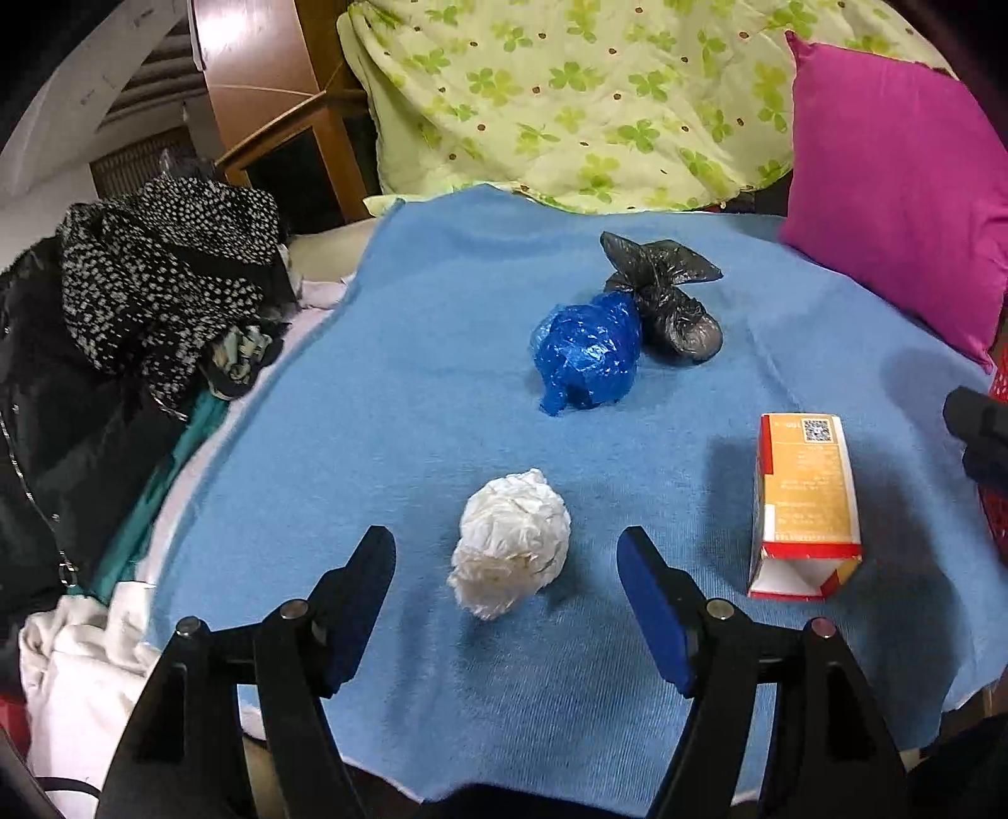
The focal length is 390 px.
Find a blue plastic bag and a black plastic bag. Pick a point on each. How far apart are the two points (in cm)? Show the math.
Blue plastic bag: pixel (586, 348), depth: about 22.7 cm
Black plastic bag: pixel (677, 325), depth: about 24.8 cm
Gap in the image plane: about 7.8 cm
Depth gap = 24.8 - 22.7 = 2.1 cm
Total distance = sqrt(gap in the image plane^2 + depth gap^2) = sqrt(7.8^2 + 2.1^2) = 8.1 cm
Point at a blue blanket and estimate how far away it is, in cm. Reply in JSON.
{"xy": [411, 402], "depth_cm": 31.8}
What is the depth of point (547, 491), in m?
0.18
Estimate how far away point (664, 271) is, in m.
0.27
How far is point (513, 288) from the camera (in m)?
0.43
